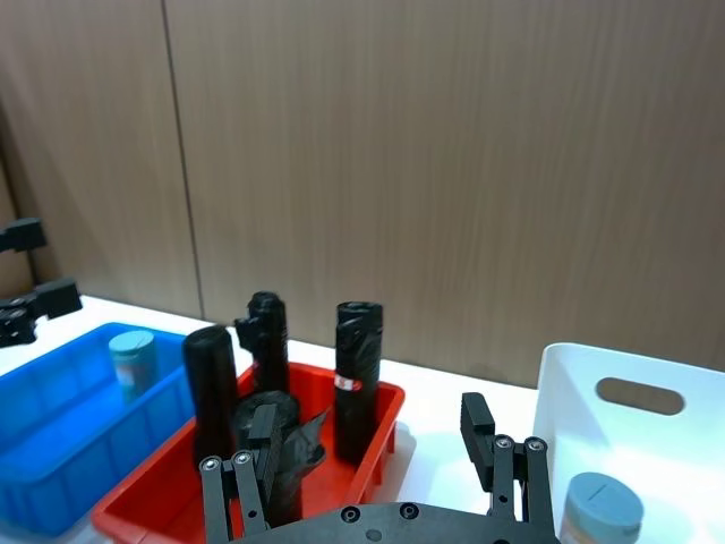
The distance between the lens and the blue box at 62,391 is 0.527 metres.
Between the tub at 134,354 and the spot at pixel 704,521, the one that comes first in depth is the spot at pixel 704,521.
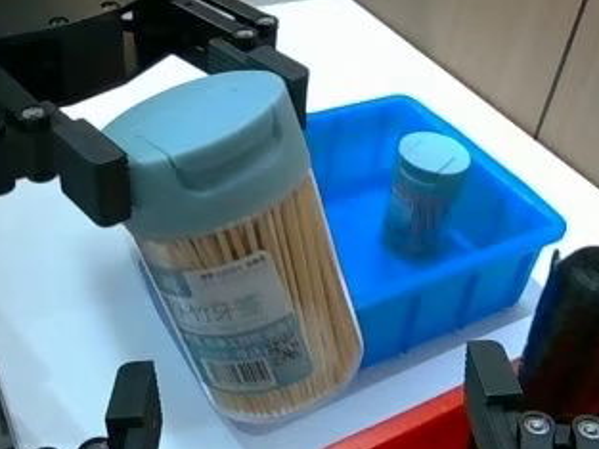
The distance between the lens and the spot at pixel 234,117 is 0.167 metres.
Between the blue box at 500,251 and the spot at pixel 508,4, the one that comes first in depth is the blue box at 500,251.
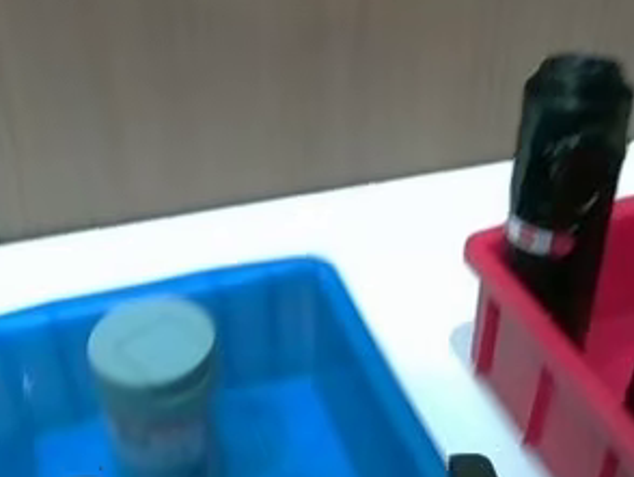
The distance between the lens and the spot at pixel 481,251 is 0.387 metres.
Between the spot at pixel 380,294 and the spot at pixel 432,400, the one that comes first in depth is the spot at pixel 432,400.
